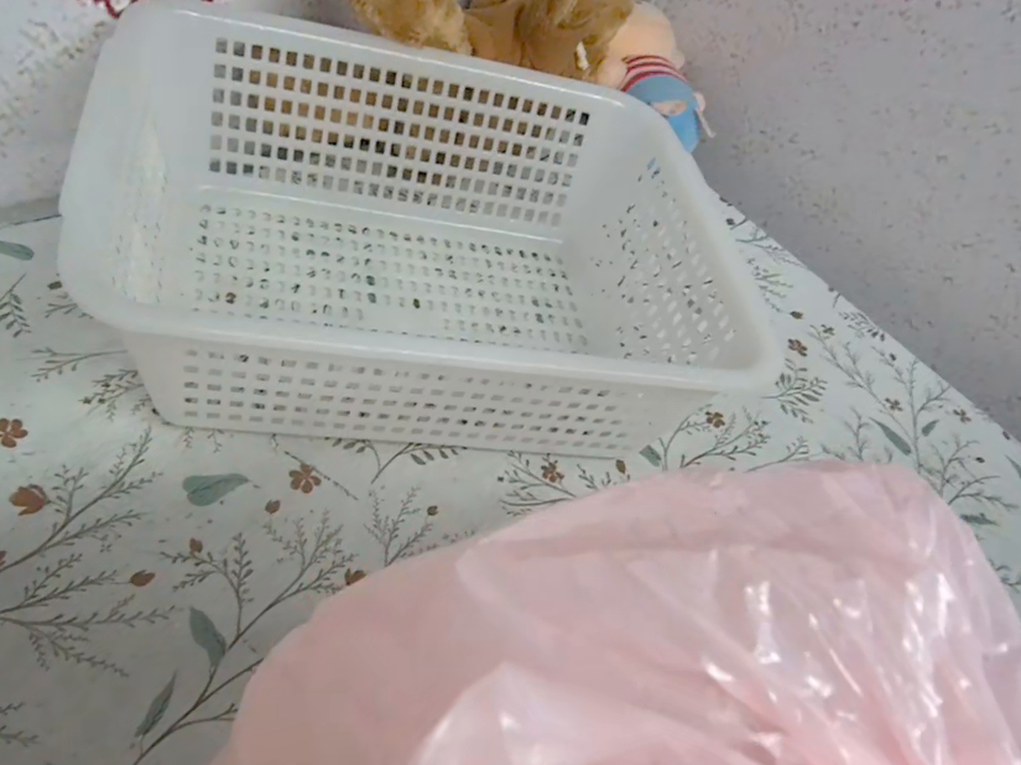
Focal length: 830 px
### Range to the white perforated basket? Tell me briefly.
The camera sees the white perforated basket at a depth of 55.6 cm.

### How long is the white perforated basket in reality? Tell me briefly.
The estimated length of the white perforated basket is 35.3 cm.

